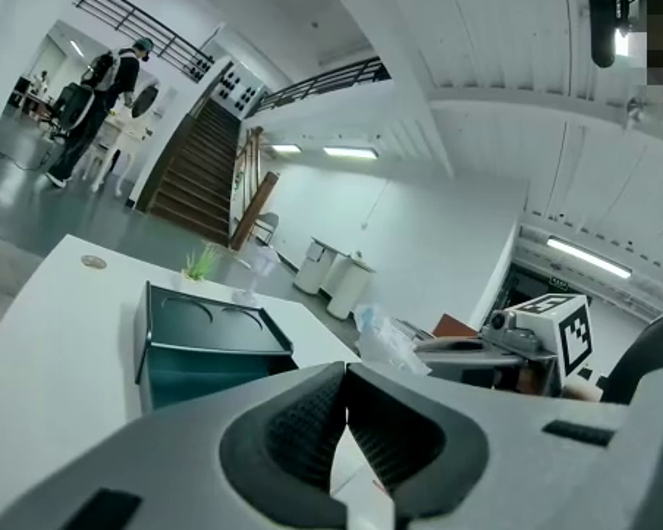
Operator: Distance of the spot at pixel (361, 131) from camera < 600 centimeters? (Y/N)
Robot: Y
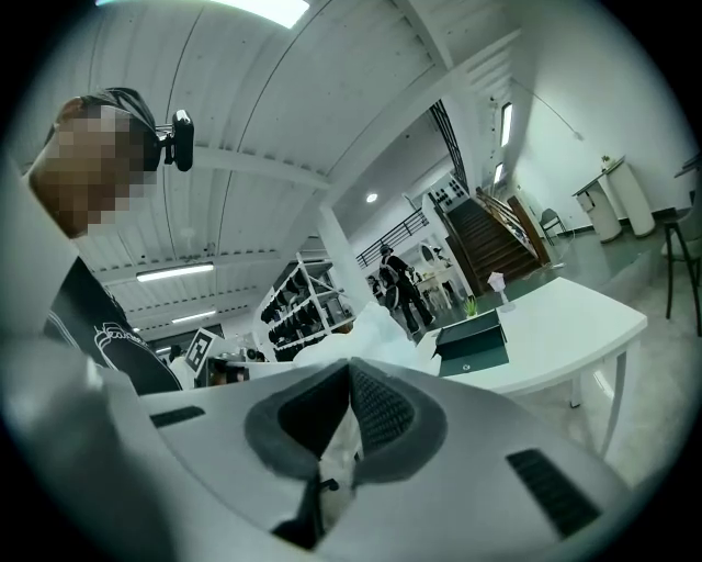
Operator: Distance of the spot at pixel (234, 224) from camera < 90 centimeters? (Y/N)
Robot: N
